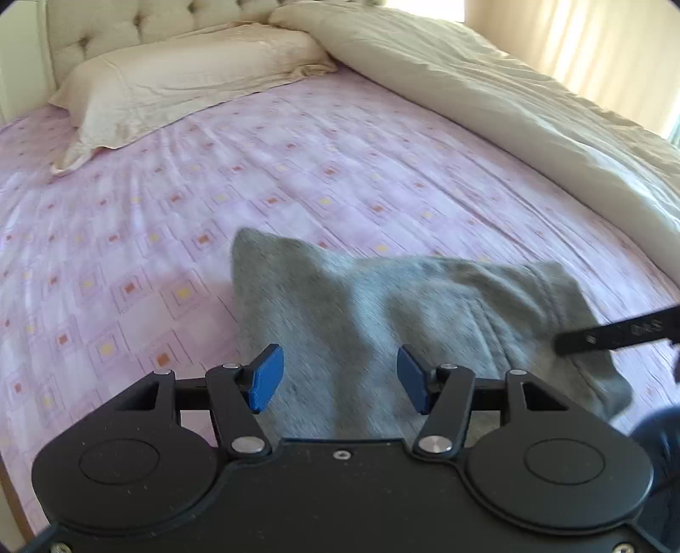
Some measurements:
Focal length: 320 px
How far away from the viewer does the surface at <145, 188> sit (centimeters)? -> 33.4 centimeters or so.
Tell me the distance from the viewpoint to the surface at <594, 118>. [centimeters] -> 71.6 centimeters or so.
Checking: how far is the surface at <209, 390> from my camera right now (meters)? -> Around 0.083 meters.
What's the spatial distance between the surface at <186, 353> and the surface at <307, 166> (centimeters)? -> Best guess: 27.2 centimeters.
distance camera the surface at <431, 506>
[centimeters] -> It's about 4.4 centimeters away.
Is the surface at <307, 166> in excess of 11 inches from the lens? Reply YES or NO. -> YES
